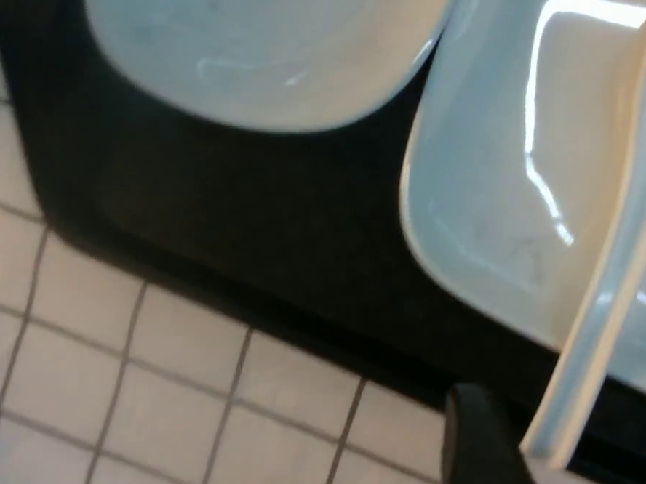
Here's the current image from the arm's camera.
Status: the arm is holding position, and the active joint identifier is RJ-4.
Q: Has the surface at (621, 233) got more than 500 millimetres of space between it and the camera?
A: no
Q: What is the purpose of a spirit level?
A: A spirit level is used to check whether a surface is horizontal or vertical.
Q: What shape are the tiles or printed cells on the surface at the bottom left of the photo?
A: They are approximately square.
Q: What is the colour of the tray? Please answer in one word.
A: Black
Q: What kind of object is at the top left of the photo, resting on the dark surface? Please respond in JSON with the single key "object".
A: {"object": "dish"}
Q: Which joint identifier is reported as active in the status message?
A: The active joint identifier is RJ-4.
